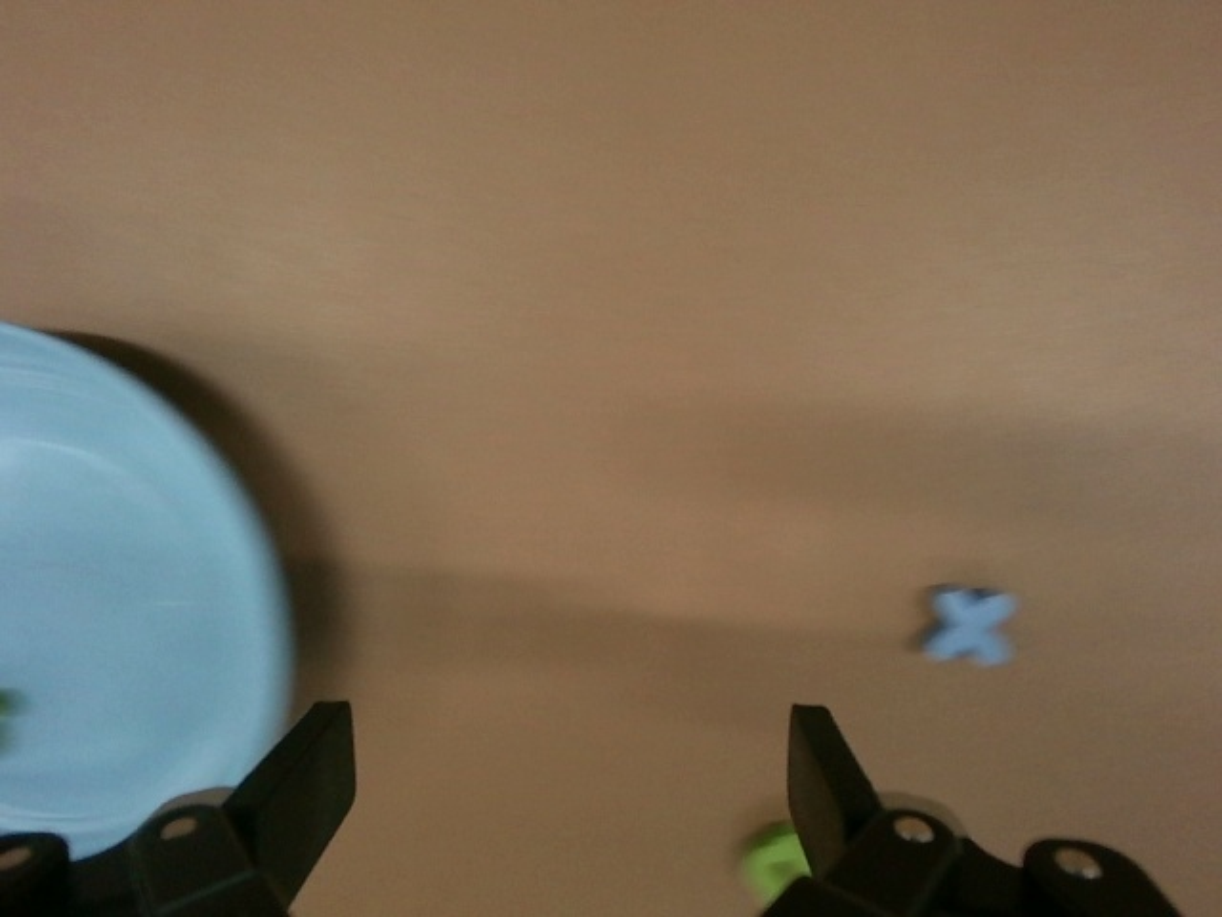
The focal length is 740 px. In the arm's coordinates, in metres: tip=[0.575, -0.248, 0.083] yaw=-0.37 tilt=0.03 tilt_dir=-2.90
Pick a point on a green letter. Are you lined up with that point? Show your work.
Green letter: pixel (770, 854)
Where the gripper would land: (593, 622)
Offset right in the image: about 0.059 m
Offset up in the image: about -0.082 m
Image right, in the arm's axes = (cos(yaw), sin(yaw)) = (cos(-0.37), sin(-0.37)) = (0.932, -0.362)
Image up, in the arm's axes = (-sin(yaw), cos(yaw)) = (0.362, 0.932)
Move = offset right * image right + offset up * image up = 0.059 * (0.932, -0.362) + (-0.082) * (0.362, 0.932) = (0.025, -0.098) m
New position = tip + move = (0.575, -0.248) + (0.025, -0.098) = (0.600, -0.346) m
Distance to move = sqrt(0.025^2 + (-0.098)^2) = 0.101 m
Lined up (within 0.02 m)? 0.101 >= 0.02, so no
